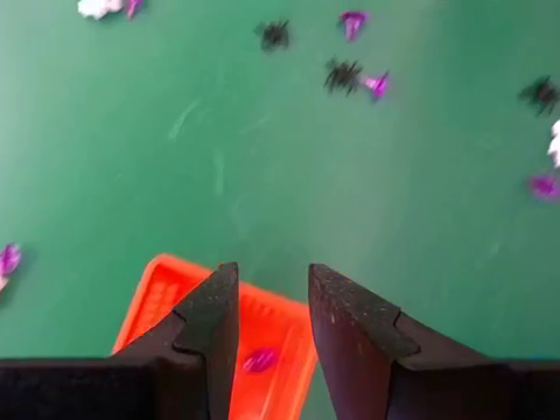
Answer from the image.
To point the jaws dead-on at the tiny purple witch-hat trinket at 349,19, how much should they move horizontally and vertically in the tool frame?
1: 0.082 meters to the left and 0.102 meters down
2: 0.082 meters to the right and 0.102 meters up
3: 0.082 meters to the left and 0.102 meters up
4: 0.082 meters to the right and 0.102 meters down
2
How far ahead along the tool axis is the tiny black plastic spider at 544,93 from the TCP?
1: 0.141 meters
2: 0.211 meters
2
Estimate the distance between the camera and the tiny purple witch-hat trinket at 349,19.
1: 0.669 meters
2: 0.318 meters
2
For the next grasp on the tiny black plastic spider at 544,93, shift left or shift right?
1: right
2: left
1
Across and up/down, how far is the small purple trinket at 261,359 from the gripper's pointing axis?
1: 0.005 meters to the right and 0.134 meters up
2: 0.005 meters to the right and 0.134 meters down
2
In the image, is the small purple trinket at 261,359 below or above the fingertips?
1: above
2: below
2
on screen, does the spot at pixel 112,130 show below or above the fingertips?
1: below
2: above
2
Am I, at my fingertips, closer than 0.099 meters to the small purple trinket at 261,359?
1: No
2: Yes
1
